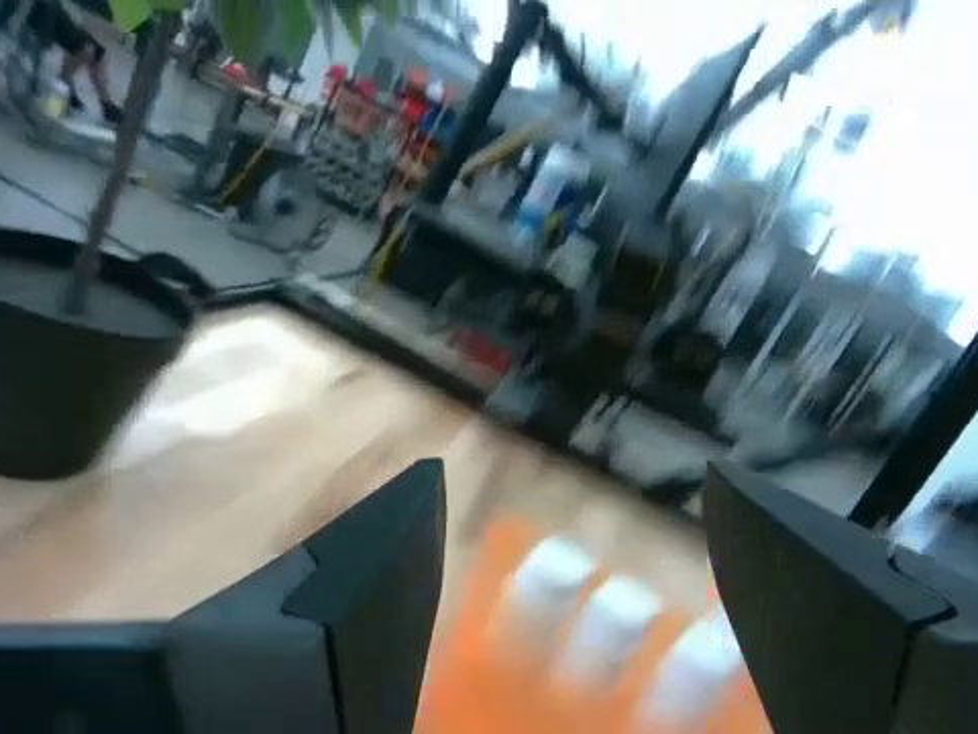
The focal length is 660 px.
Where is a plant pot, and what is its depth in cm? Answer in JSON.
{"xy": [47, 370], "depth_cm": 31.4}
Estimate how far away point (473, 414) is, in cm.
78.0
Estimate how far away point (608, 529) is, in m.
0.670
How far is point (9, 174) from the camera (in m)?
2.983
